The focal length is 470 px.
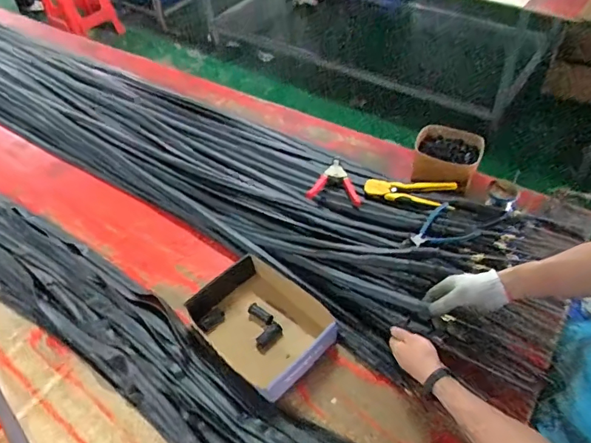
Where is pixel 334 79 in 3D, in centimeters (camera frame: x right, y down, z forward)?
(22.6, -83.5, 275.7)

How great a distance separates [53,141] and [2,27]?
823mm

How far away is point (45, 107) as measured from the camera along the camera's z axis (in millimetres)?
1473

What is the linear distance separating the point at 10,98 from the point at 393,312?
1.41 m

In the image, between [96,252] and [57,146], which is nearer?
[96,252]

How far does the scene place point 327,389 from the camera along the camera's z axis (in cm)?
85.0

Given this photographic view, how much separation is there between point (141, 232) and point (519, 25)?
1.80 metres

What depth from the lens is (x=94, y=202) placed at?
1202 mm

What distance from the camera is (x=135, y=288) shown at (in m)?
1.02

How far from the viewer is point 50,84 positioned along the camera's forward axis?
1.54 meters

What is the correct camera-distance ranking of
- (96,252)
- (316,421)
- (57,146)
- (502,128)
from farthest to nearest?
(502,128), (57,146), (96,252), (316,421)

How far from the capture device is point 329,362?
2.873ft

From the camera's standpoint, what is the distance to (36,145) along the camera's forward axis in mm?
1391

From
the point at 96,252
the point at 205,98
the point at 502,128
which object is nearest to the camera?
the point at 96,252

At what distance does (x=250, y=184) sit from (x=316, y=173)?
0.547 ft

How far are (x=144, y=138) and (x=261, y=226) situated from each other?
0.50 m

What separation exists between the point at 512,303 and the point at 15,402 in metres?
0.92

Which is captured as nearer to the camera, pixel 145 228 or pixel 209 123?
pixel 145 228

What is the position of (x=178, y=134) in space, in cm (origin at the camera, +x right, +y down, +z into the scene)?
(-33.1, -24.5, 132.4)

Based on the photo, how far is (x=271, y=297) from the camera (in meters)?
0.98

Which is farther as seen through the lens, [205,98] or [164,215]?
[205,98]

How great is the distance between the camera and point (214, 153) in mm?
1255

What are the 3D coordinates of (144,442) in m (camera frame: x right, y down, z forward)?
(-0.262, 0.384, 0.818)
